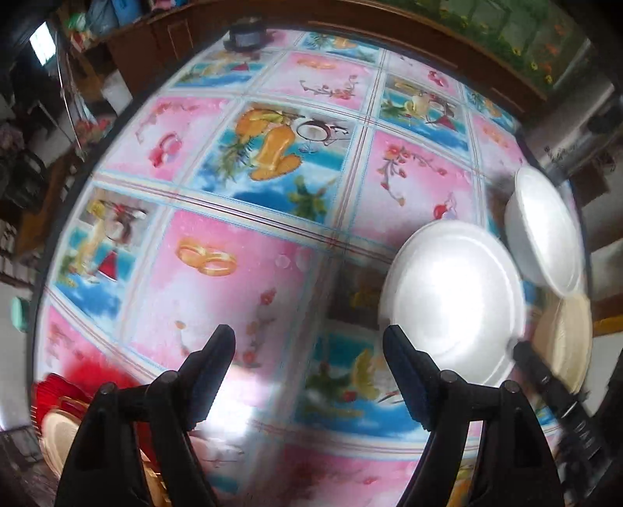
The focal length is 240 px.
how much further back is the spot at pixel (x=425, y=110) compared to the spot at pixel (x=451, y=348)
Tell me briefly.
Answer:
Roughly 3.3 in farther from the camera.
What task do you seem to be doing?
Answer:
Picking up or sorting dishes
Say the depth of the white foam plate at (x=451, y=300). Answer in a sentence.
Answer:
Its depth is about 6.2 in.
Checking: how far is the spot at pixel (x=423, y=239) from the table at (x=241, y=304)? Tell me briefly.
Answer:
About 5.2 in, straight-line.
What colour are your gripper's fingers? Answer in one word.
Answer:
Black
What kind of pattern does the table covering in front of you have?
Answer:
It has a grid of squares filled with printed pictures, such as flowers and beach scenes.
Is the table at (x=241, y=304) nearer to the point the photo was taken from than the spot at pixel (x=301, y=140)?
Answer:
yes
